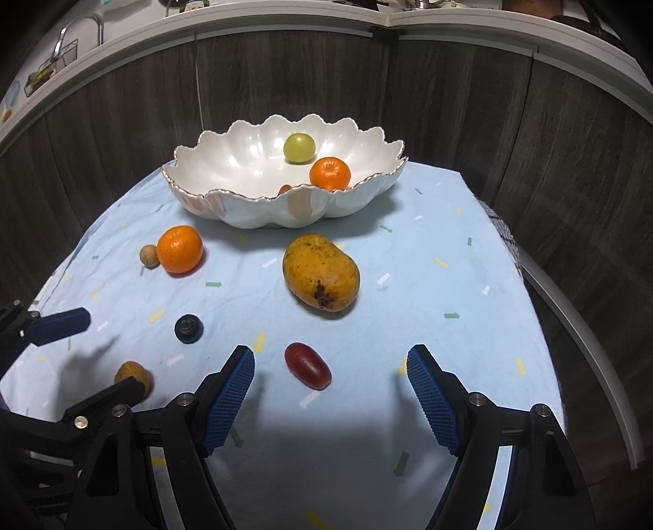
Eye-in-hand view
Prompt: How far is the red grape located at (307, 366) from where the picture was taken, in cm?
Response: 13.6 centimeters

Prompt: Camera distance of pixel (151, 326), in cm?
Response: 15.8 centimeters

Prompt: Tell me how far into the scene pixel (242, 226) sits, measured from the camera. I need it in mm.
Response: 208 millimeters

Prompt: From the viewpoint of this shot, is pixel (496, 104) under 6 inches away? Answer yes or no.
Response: no

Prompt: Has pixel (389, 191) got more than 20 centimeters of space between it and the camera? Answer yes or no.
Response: yes

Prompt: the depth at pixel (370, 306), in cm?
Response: 18.1 centimeters

